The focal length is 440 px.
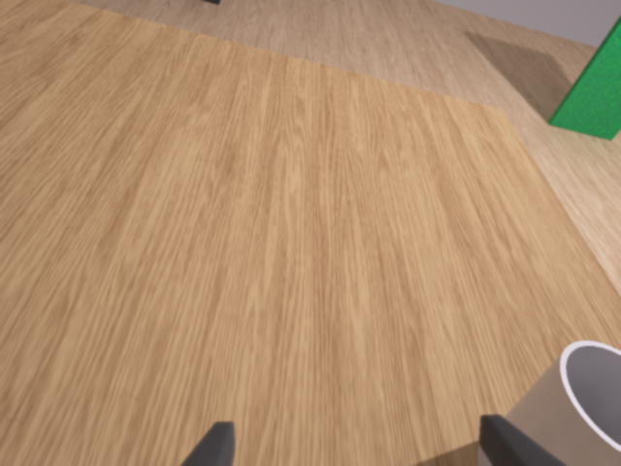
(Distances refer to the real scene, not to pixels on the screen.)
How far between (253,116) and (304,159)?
93mm

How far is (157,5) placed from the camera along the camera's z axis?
2.50 m

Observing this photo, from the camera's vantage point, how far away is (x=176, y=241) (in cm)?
36.1

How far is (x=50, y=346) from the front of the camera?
0.28 metres

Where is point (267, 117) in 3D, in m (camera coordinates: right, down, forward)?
(-0.053, -0.140, 0.537)

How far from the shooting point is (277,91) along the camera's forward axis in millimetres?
593

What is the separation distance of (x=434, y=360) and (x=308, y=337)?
100 millimetres

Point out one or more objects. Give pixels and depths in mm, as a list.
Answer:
- cup (562, 413): 218 mm

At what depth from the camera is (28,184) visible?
0.37 m

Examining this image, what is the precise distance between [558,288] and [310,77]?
0.43 m

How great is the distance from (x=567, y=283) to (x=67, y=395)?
1.465ft

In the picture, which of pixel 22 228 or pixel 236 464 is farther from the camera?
pixel 22 228

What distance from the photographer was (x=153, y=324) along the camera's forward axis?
0.993ft

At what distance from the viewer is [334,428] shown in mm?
282

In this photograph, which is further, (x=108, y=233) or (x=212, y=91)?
(x=212, y=91)

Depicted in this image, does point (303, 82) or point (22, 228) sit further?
point (303, 82)

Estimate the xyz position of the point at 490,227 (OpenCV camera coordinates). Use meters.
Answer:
(0.198, -0.006, 0.486)

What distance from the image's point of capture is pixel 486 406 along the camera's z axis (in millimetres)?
321
